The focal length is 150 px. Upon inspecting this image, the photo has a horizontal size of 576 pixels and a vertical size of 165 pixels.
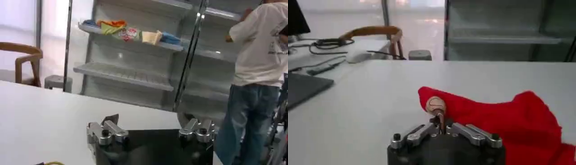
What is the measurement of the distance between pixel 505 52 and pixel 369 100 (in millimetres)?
1582

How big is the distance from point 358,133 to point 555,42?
1.534 m

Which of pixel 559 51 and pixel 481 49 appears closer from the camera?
pixel 559 51

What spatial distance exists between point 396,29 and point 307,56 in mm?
1023

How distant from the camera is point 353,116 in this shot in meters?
0.319

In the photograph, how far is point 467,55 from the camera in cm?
164.2

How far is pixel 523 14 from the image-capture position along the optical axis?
4.669 ft

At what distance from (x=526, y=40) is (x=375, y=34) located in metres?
1.498

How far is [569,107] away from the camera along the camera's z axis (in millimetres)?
339

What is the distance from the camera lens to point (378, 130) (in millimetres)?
283

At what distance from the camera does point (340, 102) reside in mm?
364

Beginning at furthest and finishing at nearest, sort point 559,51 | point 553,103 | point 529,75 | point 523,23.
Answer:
point 523,23, point 559,51, point 529,75, point 553,103

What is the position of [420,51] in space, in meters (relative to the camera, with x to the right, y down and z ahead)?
(-0.144, -0.385, 1.727)

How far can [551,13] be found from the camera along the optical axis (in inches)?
51.89

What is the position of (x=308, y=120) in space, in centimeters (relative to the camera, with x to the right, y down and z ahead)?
(-26.0, 7.6, 30.9)

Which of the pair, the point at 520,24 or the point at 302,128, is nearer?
the point at 302,128

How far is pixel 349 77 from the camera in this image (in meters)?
0.485

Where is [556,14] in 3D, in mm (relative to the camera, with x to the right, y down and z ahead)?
(1061, -602, 1268)

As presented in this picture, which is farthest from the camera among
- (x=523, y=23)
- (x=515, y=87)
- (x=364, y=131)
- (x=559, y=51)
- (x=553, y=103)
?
(x=523, y=23)

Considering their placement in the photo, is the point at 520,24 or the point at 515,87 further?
the point at 520,24

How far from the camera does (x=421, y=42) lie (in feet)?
6.065

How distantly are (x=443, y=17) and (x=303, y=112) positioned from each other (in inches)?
63.74

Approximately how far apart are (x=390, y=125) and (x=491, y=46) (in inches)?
60.55
